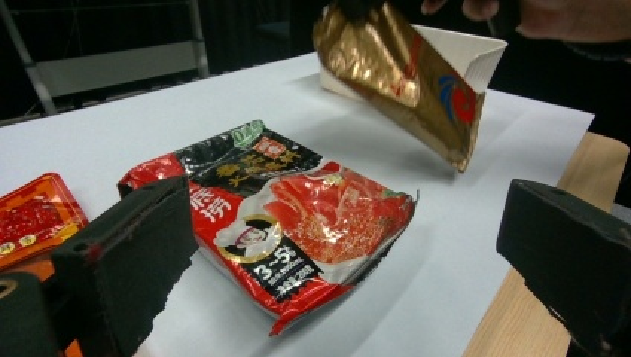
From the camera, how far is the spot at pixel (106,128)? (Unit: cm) 38.2 cm
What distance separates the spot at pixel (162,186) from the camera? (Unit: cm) 7.9 cm
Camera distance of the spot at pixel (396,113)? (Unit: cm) 28.1 cm
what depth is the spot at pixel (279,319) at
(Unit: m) 0.157 m
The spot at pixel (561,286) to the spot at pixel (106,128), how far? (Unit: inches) 17.4 in
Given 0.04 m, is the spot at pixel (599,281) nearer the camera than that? No
